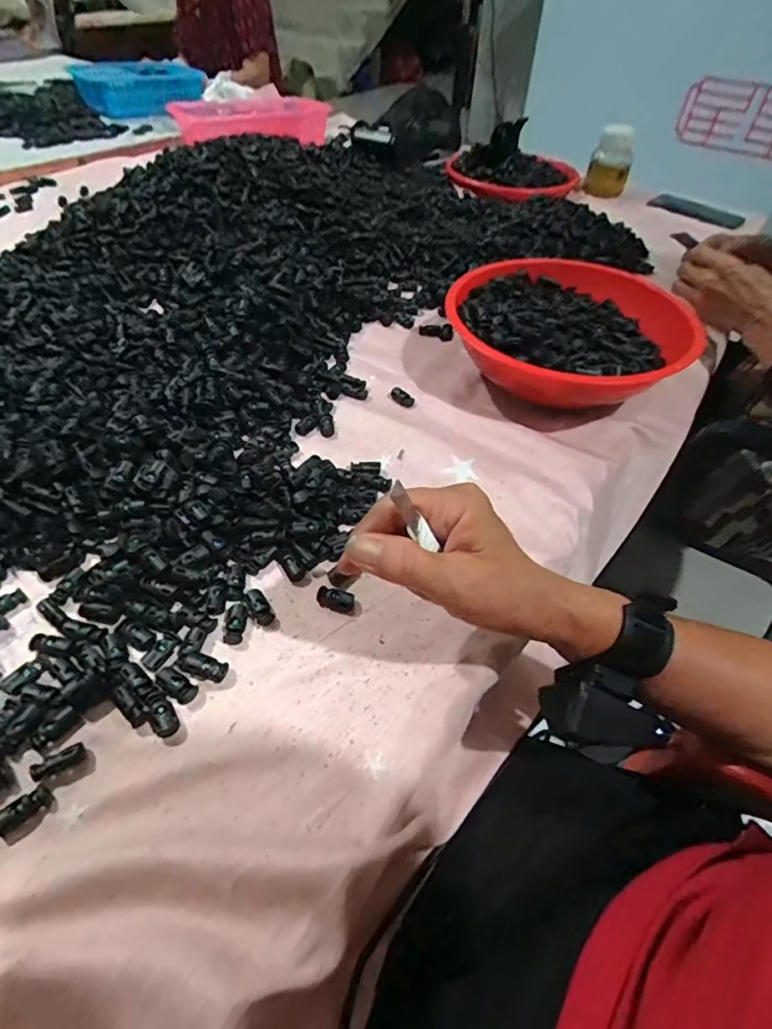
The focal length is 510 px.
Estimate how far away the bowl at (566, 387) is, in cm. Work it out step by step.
Opposite edges: (453, 329), (706, 331)
Real size ≈ 27.4 cm
Apparent size = √((706 - 453)² + (331 - 329)²) = 253 px
Depth = focal length × real size / apparent size = 510 × 27.4 / 253 = 55.2 cm
